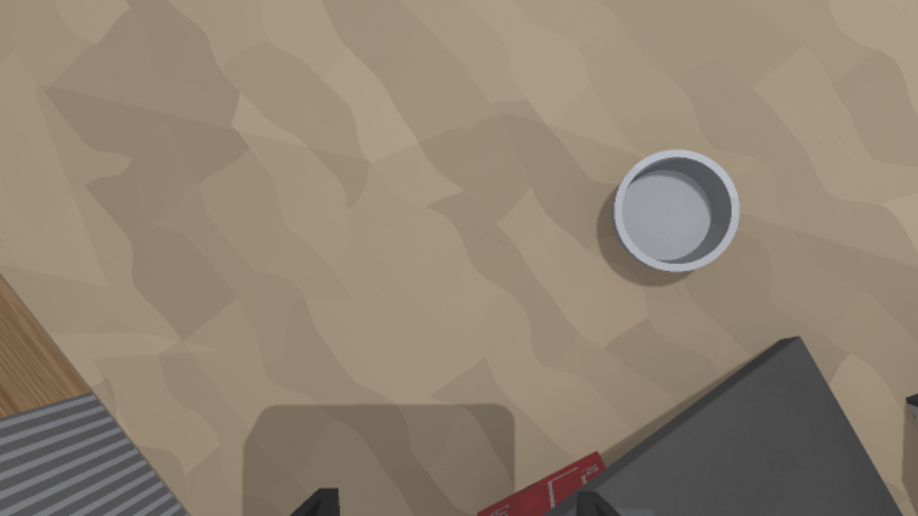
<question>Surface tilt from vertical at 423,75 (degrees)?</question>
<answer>90 degrees</answer>
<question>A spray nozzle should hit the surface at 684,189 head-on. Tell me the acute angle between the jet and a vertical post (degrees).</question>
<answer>0 degrees</answer>
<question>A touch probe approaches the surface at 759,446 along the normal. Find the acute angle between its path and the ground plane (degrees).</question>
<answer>62 degrees</answer>
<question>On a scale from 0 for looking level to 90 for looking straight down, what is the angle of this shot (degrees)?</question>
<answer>85 degrees</answer>
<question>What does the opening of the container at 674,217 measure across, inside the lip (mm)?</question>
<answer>29 mm</answer>
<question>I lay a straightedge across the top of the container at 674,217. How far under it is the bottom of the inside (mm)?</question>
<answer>16 mm</answer>
